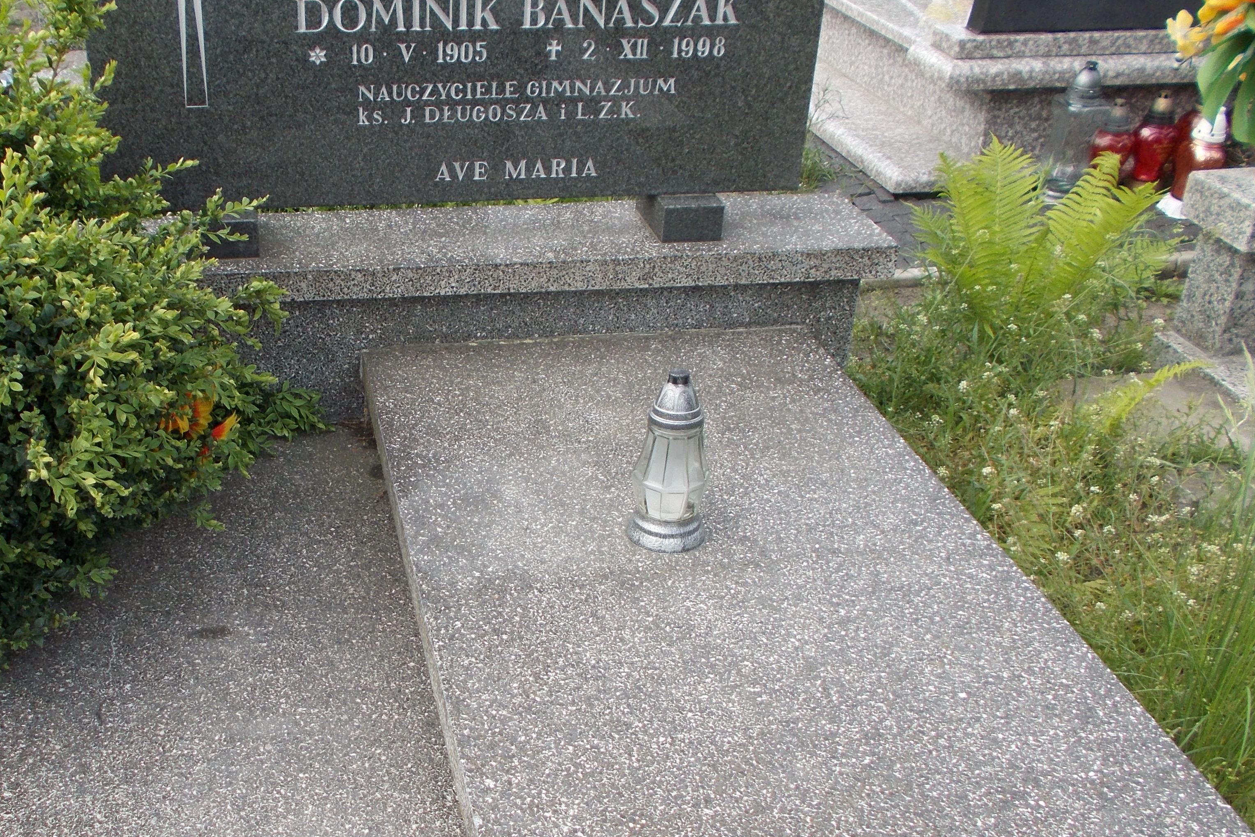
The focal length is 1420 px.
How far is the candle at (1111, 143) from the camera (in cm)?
449.1
